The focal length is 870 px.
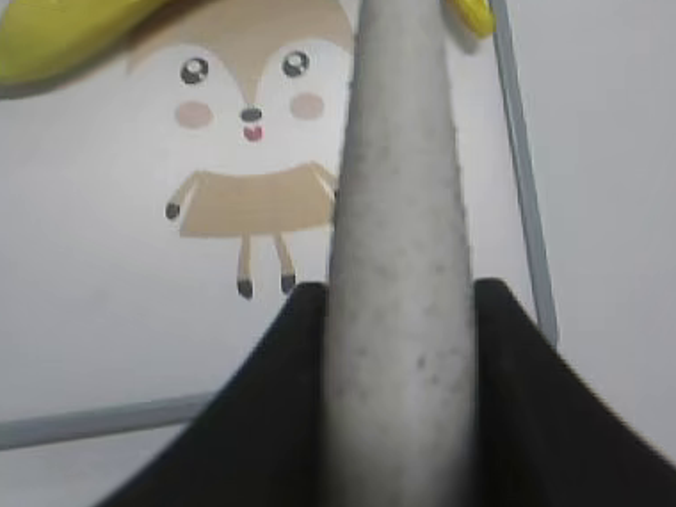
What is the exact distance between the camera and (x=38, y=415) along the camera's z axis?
32.2 cm

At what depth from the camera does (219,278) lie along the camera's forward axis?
0.331 m

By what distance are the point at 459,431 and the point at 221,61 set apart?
267mm

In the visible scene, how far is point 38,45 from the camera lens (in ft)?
1.001

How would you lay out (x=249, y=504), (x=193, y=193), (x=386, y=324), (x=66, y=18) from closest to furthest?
(x=249, y=504) → (x=386, y=324) → (x=66, y=18) → (x=193, y=193)

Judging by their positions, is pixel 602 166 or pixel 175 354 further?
pixel 602 166

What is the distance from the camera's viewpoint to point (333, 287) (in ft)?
0.346

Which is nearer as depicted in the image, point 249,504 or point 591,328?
point 249,504

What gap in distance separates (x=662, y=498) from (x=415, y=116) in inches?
2.22

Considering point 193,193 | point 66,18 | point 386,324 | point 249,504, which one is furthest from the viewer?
point 193,193

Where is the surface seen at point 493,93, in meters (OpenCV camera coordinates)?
(0.063, -0.065, 0.348)

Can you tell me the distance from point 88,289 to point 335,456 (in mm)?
249

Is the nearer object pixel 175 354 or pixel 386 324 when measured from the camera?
pixel 386 324

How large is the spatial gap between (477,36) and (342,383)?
26.7 cm

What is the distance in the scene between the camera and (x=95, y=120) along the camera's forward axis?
33.0 centimetres

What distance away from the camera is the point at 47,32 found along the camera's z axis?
0.998 feet

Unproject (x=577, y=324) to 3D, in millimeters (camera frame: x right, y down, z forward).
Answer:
(97, 29, 353)

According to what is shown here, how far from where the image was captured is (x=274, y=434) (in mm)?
84

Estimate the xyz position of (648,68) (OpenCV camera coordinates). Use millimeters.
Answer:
(133, -79, 362)

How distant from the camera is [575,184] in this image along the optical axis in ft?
1.166

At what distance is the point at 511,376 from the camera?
0.302 feet

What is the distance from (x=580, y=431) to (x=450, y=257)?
2.8 centimetres

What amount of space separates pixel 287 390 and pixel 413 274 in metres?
0.019
